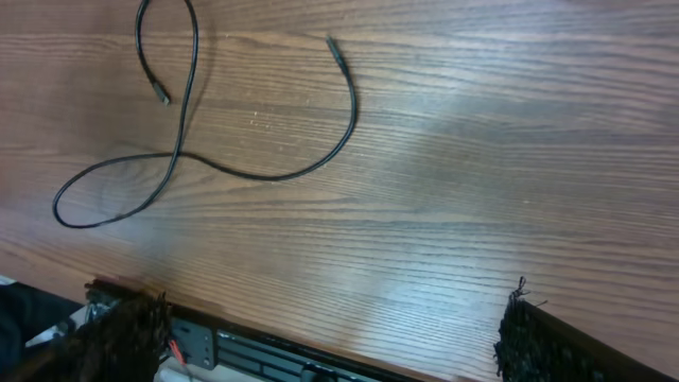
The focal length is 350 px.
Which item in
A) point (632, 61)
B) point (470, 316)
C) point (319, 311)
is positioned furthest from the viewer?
point (319, 311)

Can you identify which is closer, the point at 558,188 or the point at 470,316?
the point at 558,188

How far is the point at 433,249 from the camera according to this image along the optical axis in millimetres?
351

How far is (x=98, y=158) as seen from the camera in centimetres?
48.9

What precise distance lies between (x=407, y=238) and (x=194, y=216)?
0.912ft

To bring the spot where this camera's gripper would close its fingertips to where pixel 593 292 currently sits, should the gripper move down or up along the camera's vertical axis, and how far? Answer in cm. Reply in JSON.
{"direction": "down", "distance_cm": 5.8}

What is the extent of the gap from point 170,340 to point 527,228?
18.76 inches

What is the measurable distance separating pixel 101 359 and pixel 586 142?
0.34m

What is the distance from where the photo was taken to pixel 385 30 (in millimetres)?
316

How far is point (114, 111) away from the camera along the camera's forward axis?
0.46 metres

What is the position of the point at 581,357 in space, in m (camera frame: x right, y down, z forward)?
(0.048, 0.033, 0.066)

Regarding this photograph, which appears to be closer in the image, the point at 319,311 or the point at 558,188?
the point at 558,188

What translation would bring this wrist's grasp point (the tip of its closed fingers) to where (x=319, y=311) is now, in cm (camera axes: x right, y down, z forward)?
(-2.0, 11.4, 32.4)

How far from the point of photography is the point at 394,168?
34.5cm

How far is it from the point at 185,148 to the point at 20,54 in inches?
12.10

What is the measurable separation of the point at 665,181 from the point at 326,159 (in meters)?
0.29

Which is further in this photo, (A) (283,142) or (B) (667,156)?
(A) (283,142)

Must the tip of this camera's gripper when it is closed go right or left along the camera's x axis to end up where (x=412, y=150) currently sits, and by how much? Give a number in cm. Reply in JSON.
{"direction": "right", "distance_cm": 7.4}

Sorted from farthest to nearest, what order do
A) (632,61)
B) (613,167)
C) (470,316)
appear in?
(470,316) → (613,167) → (632,61)

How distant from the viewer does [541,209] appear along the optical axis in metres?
0.31

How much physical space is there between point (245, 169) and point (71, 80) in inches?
11.61

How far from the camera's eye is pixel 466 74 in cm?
30.2

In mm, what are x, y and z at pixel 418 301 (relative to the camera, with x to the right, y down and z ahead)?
(89, 122, 371)

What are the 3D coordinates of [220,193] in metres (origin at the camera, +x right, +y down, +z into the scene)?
(-0.145, 0.005, 0.428)

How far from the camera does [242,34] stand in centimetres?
36.6

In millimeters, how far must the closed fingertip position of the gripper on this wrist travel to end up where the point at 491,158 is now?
266

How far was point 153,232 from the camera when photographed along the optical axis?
19.15 inches
